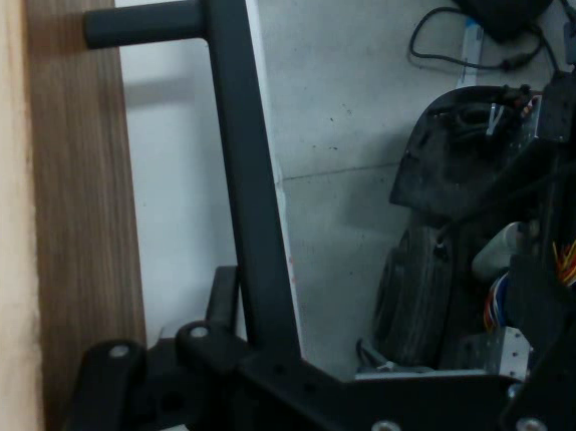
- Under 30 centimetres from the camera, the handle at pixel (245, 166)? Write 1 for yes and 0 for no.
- 1
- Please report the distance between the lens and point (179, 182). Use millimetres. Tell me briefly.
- From where the picture was taken, point (179, 182) is about 255 millimetres away.
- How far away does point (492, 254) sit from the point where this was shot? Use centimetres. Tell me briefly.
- Measured from the camera, point (492, 254) is 58 centimetres away.
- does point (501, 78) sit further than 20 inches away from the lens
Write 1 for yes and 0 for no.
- 1
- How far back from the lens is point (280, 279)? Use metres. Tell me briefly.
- Relative to the camera, point (280, 279) sits at a depth of 0.17 metres.
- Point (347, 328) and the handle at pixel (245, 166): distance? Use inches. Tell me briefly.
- The distance of point (347, 328) from the handle at pixel (245, 166) is about 23 inches.
